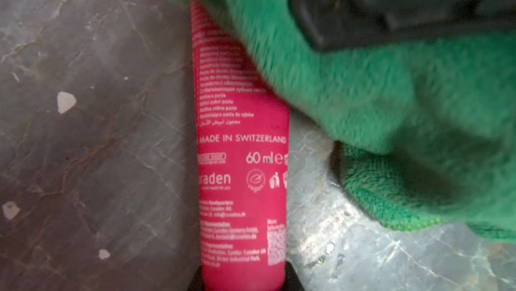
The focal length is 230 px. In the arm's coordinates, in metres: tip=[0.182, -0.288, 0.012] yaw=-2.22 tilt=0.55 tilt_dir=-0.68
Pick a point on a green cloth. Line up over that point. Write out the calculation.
Green cloth: pixel (417, 97)
Where the gripper would land: (244, 275)
Gap right in the image ≈ 0.041 m
Gap up in the image ≈ 0.057 m
Image right, in the arm's axes = (cos(yaw), sin(yaw)) = (cos(-2.22), sin(-2.22)) = (-0.605, -0.797)
Image up, in the arm's axes = (-sin(yaw), cos(yaw)) = (0.797, -0.605)
Move = gap right * image right + gap up * image up = 0.041 * (-0.605, -0.797) + 0.057 * (0.797, -0.605) = (0.021, -0.067) m
Target = tip + move = (0.182, -0.288) + (0.021, -0.067) = (0.203, -0.355) m
Length of the move = sqrt(0.021^2 + (-0.067)^2) = 0.070 m
Lined up before moving (within 0.02 m)? 0.070 >= 0.02, so no
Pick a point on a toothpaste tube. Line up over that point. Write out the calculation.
Toothpaste tube: pixel (242, 170)
Where the gripper would land: (244, 275)
Gap right in the image ≈ 0.000 m
Gap up in the image ≈ 0.040 m
Image right, in the arm's axes = (cos(yaw), sin(yaw)) = (cos(-2.22), sin(-2.22)) = (-0.605, -0.797)
Image up, in the arm's axes = (-sin(yaw), cos(yaw)) = (0.797, -0.605)
Move = gap right * image right + gap up * image up = 0.000 * (-0.605, -0.797) + 0.040 * (0.797, -0.605) = (0.032, -0.024) m
Target = tip + move = (0.182, -0.288) + (0.032, -0.024) = (0.214, -0.312) m
Length of the move = sqrt(0.032^2 + (-0.024)^2) = 0.040 m
Lined up before moving (within 0.02 m)? 0.040 >= 0.02, so no
